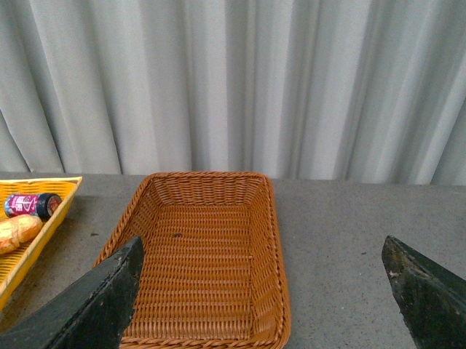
Query: Could you work out how far sideways the hand must move to line up with the yellow basket at (12, 272)?
Result: left by 0.307 metres
Query: Using the camera on my hand, how far up or down is the yellow basket at (12, 272) from where I point?
Result: down by 0.235 metres
Query: How far to go forward till I'm level with the yellow basket at (12, 272)?
Result: 0.195 metres
